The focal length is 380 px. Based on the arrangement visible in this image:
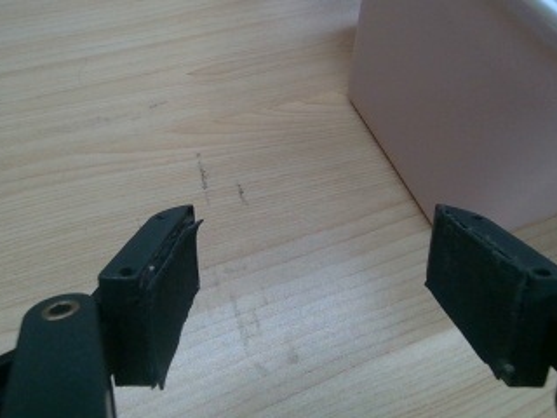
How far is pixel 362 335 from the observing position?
7.47 inches

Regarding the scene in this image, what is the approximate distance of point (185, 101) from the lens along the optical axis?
0.27 m

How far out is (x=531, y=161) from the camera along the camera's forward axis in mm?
157

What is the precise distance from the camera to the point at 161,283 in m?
0.07

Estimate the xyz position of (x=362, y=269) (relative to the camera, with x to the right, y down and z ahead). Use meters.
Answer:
(0.046, 0.033, 0.208)

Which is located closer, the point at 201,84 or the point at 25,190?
the point at 25,190

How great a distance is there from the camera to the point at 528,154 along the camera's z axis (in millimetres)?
156

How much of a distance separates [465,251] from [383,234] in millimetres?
135

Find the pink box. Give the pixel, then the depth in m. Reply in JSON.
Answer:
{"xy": [495, 112], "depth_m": 0.160}

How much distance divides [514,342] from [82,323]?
0.08m

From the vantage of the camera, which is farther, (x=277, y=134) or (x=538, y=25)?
(x=277, y=134)

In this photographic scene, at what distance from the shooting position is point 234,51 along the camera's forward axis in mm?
301

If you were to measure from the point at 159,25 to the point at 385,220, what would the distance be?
0.25 metres

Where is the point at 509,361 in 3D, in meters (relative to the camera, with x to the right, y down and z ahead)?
(0.045, 0.029, 0.073)

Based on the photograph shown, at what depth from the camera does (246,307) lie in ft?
0.64

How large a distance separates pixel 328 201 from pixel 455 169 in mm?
72

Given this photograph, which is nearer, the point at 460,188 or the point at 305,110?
the point at 460,188

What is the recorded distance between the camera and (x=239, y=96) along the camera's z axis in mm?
274
